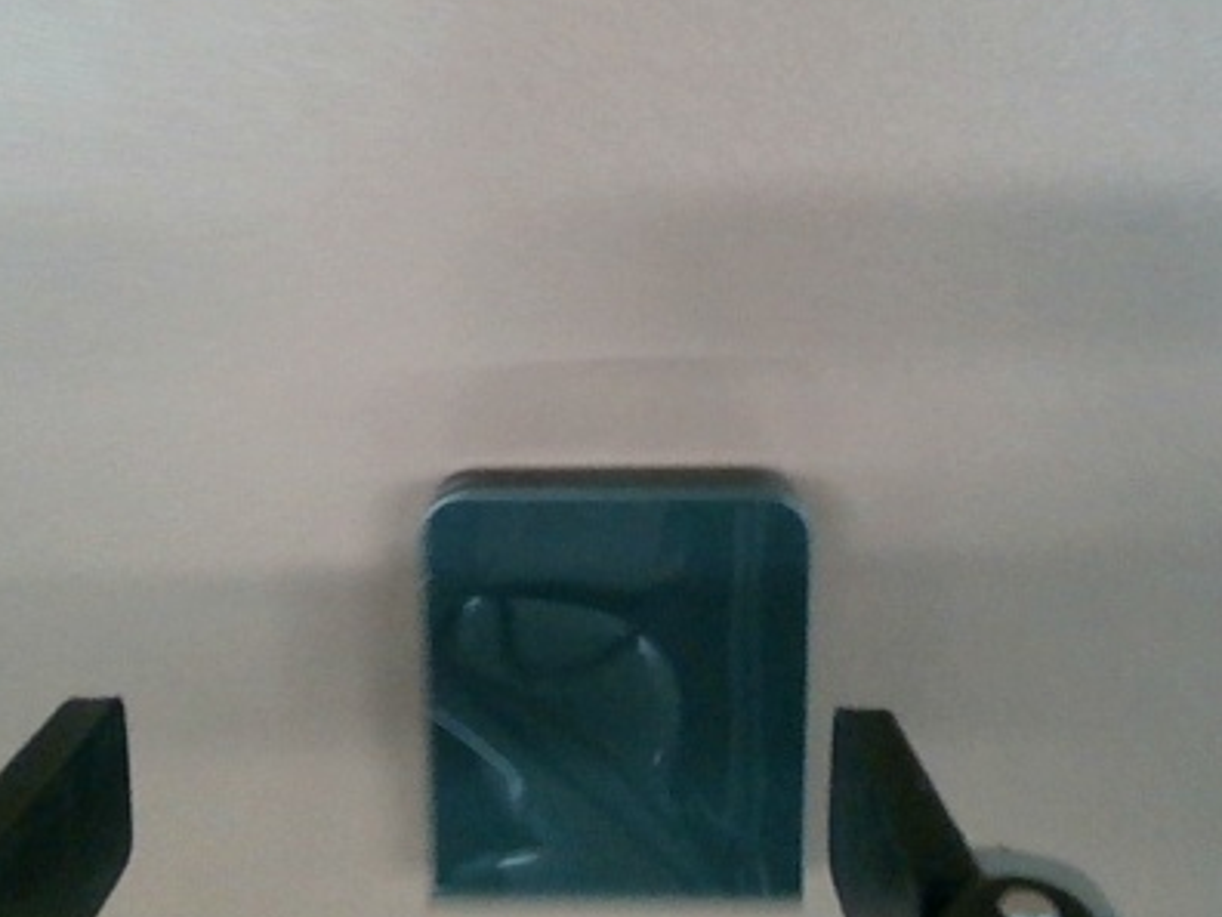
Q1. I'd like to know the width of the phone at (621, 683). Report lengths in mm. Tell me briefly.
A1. 74 millimeters

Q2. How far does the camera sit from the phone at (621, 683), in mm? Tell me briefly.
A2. The phone at (621, 683) sits about 230 millimeters away.

